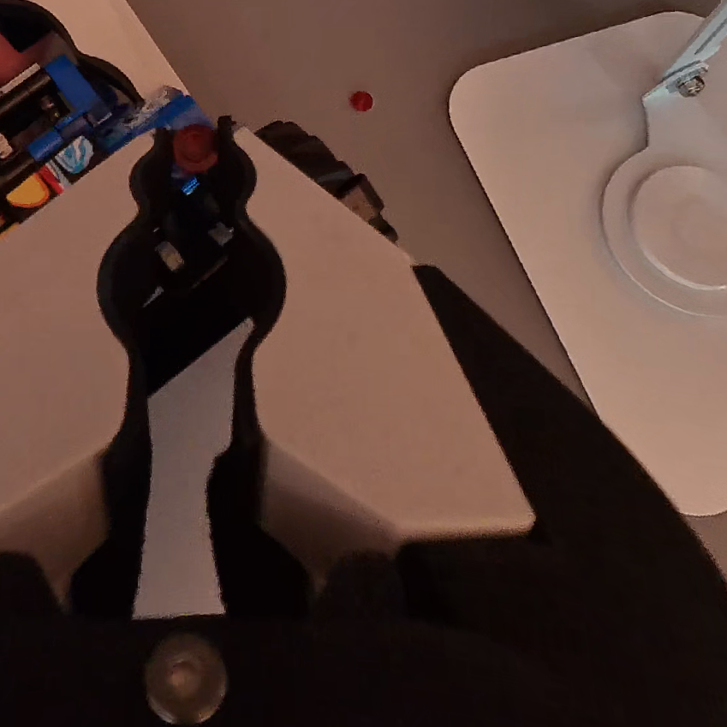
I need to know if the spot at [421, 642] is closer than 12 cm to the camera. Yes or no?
Yes
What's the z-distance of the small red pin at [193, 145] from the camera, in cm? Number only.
13.0
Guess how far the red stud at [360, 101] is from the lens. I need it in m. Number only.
0.345
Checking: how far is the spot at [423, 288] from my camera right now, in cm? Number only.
9.7
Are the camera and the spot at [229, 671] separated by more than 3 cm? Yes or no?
Yes
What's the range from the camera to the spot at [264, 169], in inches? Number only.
4.4
